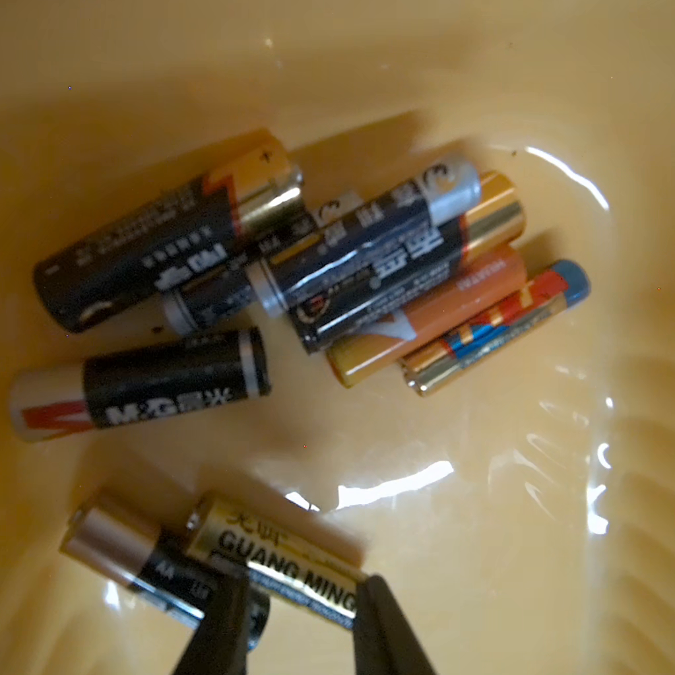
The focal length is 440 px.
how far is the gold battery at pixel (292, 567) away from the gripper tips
About 1.2 centimetres
